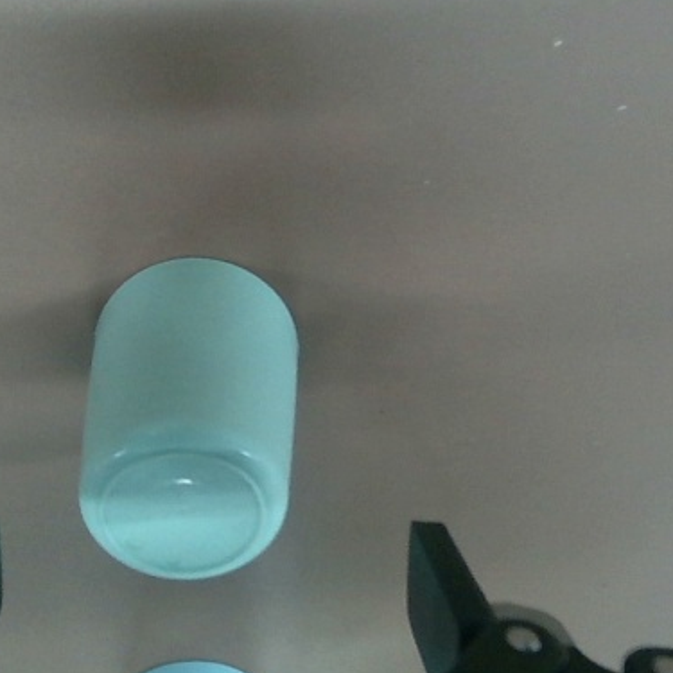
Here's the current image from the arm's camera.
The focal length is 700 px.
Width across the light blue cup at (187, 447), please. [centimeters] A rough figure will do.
Approximately 6 cm.
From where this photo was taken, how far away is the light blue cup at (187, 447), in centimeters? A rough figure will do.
Approximately 18 cm.
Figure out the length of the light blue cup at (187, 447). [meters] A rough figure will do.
Approximately 0.10 m.
